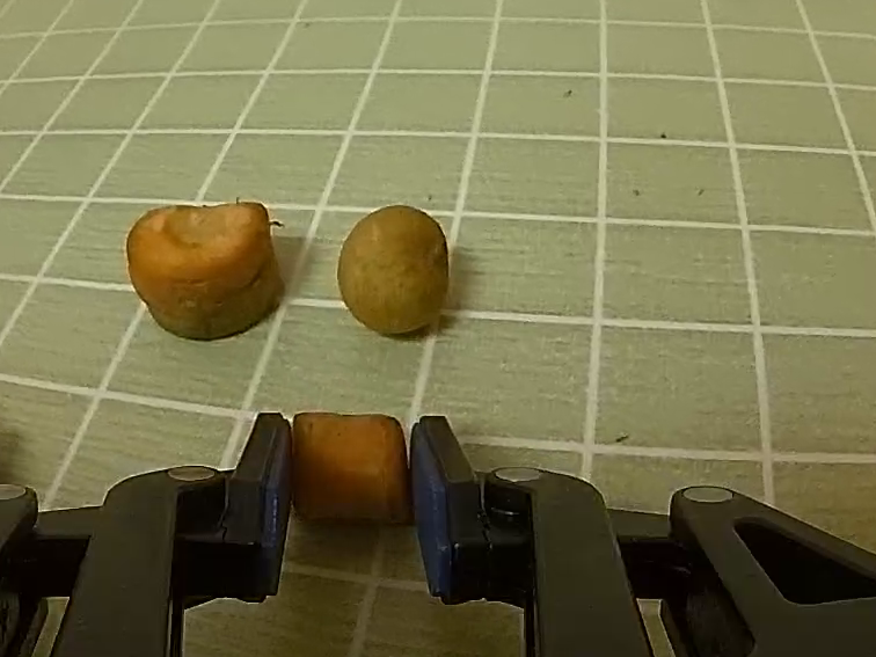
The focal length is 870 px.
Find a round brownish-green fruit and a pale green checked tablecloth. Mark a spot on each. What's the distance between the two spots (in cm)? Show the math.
Round brownish-green fruit: at (394, 283), depth ≈ 18.9 cm
Pale green checked tablecloth: at (701, 240), depth ≈ 20.8 cm
Difference in the image plane ≈ 8.0 cm
Depth difference = 20.8 - 18.9 = 1.9 cm
Distance = √(difference in the image plane² + depth difference²) = √(8.0² + 1.9²) = 8.2 cm
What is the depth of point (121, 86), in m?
0.310
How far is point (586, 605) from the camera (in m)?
0.069
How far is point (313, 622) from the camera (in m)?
0.151
